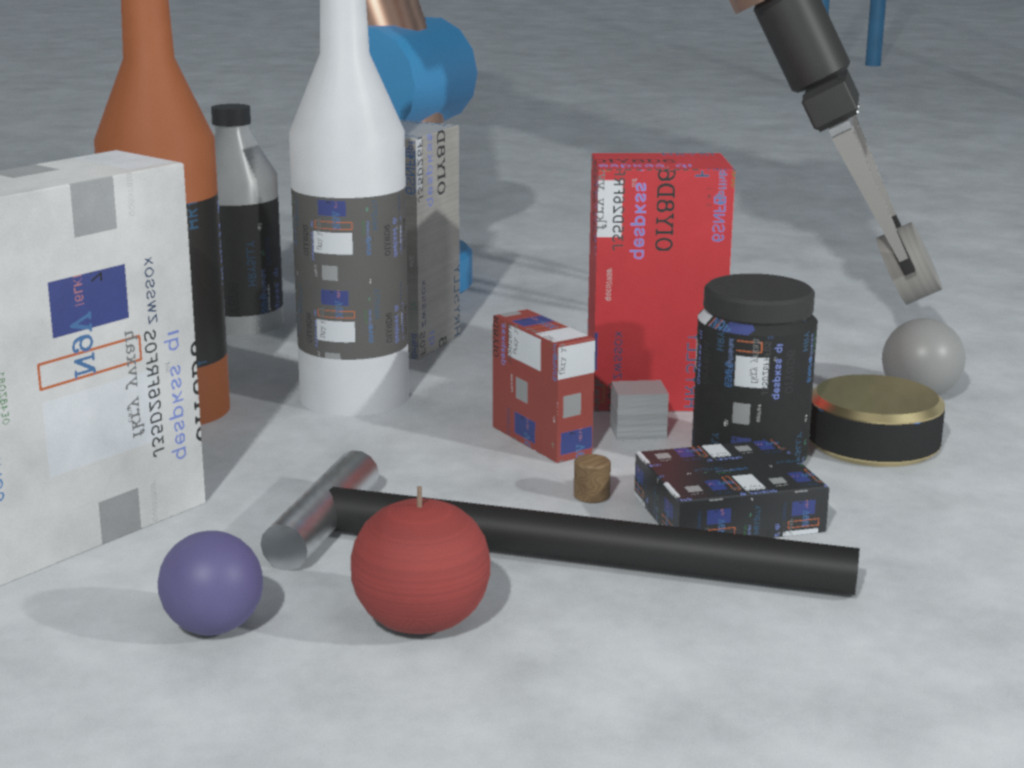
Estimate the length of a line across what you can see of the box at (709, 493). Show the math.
Real size ≈ 10.7 cm
Endpoints: (639, 500), (824, 483)
Size in the image = √((824 − 639)² + (500 − 483)²) = 186 px
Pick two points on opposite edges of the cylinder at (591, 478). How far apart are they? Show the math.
Real size ≈ 2.8 cm
Endpoints: (591, 502), (593, 454)
Size in the image = √((593 − 591)² + (502 − 454)²) = 48 px
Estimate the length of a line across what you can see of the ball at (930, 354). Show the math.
Real size ≈ 5.4 cm
Endpoints: (888, 339), (964, 367)
Size in the image = √((964 − 888)² + (367 − 339)²) = 81 px
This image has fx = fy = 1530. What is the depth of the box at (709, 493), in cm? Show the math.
Depth = focal length × real size / size in the image = 1530 × 10.7 / 186 = 88.0 cm
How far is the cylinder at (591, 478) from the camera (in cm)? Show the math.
Depth = focal length × real size / size in the image = 1530 × 2.8 / 48 = 89.2 cm
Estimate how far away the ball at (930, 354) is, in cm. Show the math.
Depth = focal length × real size / size in the image = 1530 × 5.4 / 81 = 102.0 cm
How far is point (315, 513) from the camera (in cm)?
82.9
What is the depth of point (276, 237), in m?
1.208
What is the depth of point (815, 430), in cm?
97.8
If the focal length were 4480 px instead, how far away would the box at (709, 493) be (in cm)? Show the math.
Depth = focal length × real size / size in the image = 4480 × 10.7 / 186 = 257.7 cm
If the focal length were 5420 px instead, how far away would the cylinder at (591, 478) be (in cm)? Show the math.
Depth = focal length × real size / size in the image = 5420 × 2.8 / 48 = 316.2 cm
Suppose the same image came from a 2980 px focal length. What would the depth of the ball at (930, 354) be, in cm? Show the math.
Depth = focal length × real size / size in the image = 2980 × 5.4 / 81 = 198.7 cm
